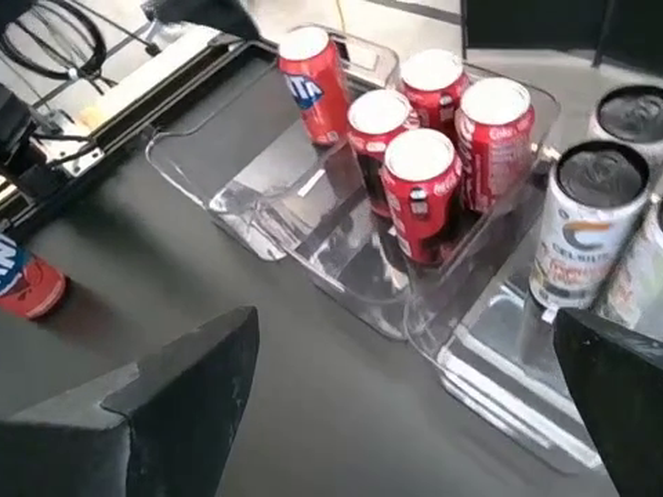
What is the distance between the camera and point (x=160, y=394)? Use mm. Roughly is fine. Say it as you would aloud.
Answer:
sixty-seven millimetres
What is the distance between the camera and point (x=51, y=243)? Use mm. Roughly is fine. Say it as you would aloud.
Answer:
six hundred sixteen millimetres
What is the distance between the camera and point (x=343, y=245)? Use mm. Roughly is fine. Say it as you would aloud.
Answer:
four hundred eighty-five millimetres
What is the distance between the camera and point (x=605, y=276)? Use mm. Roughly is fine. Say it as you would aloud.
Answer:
three hundred twenty-three millimetres
